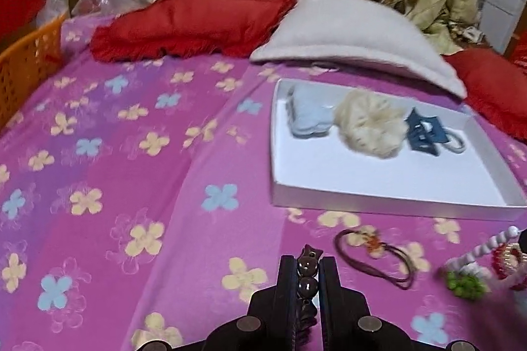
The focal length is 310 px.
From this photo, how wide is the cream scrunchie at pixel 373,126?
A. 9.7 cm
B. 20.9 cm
A
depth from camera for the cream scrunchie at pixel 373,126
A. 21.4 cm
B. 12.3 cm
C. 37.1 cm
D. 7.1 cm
C
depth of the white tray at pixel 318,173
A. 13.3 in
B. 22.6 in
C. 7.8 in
A
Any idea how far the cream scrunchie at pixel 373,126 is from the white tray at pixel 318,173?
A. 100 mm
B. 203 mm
A
